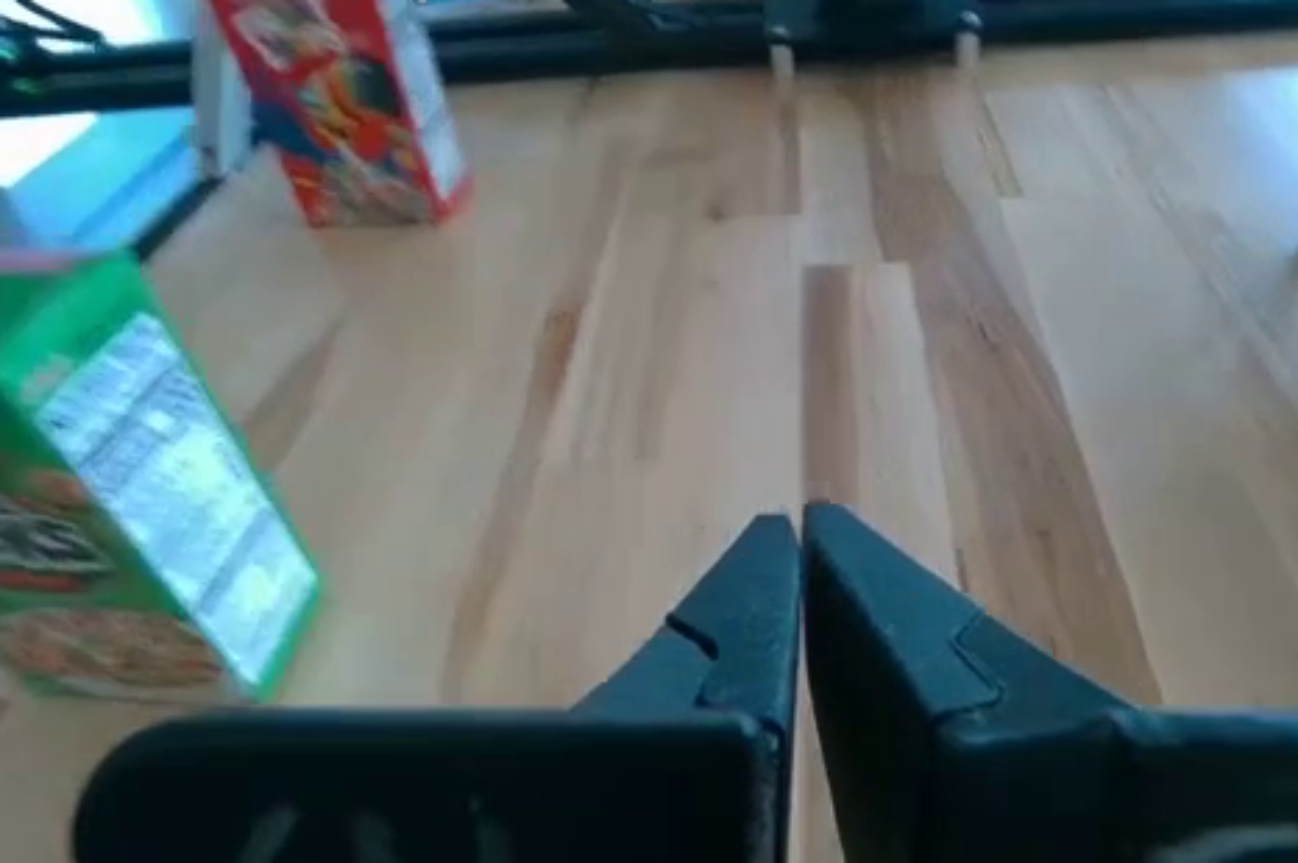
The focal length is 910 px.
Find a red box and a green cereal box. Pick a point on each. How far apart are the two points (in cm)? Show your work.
Red box: at (316, 9), depth ~ 37.3 cm
Green cereal box: at (23, 455), depth ~ 17.8 cm
Gap in the image plane ~ 17.2 cm
Depth gap = 37.3 - 17.8 = 19.5 cm
Distance = sqrt(gap in the image plane**2 + depth gap**2) = sqrt(17.2**2 + 19.5**2) = 26.0 cm
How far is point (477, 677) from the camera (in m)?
0.243
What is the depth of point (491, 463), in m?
0.305
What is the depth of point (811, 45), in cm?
52.5
